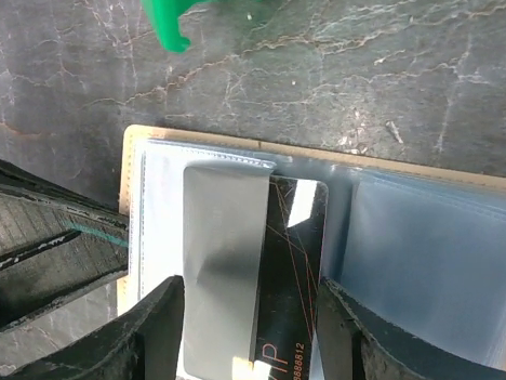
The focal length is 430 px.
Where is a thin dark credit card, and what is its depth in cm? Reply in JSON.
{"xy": [295, 217], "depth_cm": 13.7}
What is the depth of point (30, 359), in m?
0.266
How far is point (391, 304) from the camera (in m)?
0.136
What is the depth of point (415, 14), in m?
0.124
